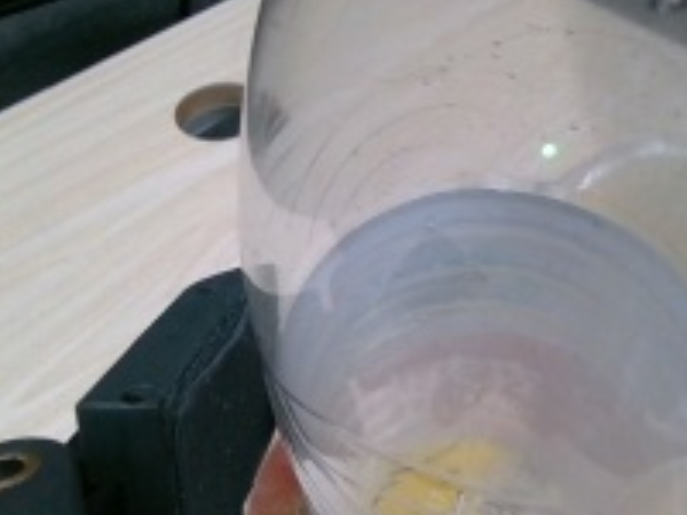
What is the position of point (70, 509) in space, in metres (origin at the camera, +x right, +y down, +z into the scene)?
(-0.022, 0.021, 0.064)

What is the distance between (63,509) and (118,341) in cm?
28.5

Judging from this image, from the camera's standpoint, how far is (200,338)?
8.4cm

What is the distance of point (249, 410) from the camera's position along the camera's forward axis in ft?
0.284

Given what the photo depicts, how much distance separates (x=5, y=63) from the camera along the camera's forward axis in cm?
147.4

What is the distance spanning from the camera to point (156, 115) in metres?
0.436

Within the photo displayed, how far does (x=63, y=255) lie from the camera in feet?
1.224

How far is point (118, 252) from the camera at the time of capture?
1.221 ft

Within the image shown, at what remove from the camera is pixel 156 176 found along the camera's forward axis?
15.90 inches

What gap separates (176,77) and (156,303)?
0.164m

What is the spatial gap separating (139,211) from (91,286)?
0.159 feet

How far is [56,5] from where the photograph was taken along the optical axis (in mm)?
1580

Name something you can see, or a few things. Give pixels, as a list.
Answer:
- bottle (547, 211)

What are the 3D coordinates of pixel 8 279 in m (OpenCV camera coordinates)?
(-0.151, 0.011, 0.365)

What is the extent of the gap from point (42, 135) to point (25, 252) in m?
0.083
